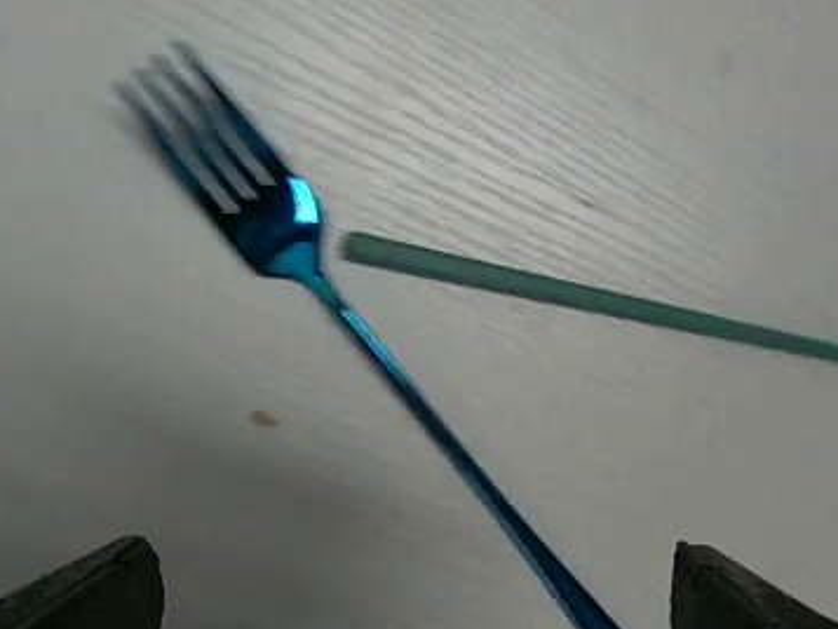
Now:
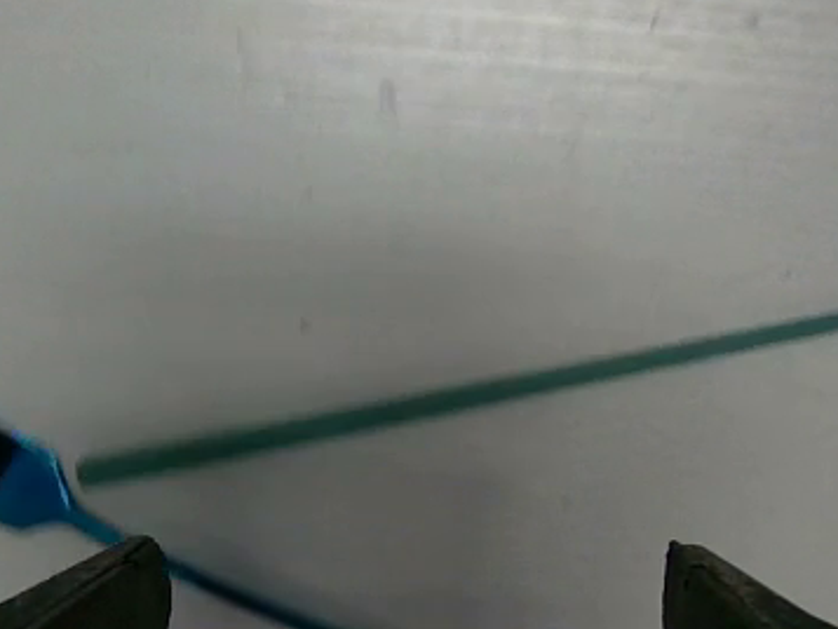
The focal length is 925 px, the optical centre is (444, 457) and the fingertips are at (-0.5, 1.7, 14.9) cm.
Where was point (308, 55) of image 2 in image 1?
[672, 9]
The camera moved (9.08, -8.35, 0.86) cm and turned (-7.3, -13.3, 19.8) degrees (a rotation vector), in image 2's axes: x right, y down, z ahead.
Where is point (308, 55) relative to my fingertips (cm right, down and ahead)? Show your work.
Same point in image 1: (672, 9)
Lens distortion: small
With the camera's turn undone = (672, 9) rotated by (7.3, 13.3, -19.8) degrees = (722, -286)
Parallax in x = 722 - 308 = 414 px
Pixels from centre = 722 - 444 = 278 px
Depth = (focal length * move right - pixels from centre * move ahead) / parallax = (925 * 9.08 - 278 * 0.86) / 414 = (8399 - 239.08) / 414 = 8159.92 / 414 = 19.7 cm
Right of the camera = (x - centre x) * depth / focal length = (308 - 444) * 19.7 / 925 = -2.9 cm
Down from the camera = (y - centre y) * depth / focal length = (55 - 457) * 19.7 / 925 = -8.6 cm
From the fingertips = (right, down, depth) - fingertips = (-2.9, -8.6, 19.7) - (-0.5, 1.7, 14.9) = (-2.4, -10.3, 4.8) cm
Between the fingers? no
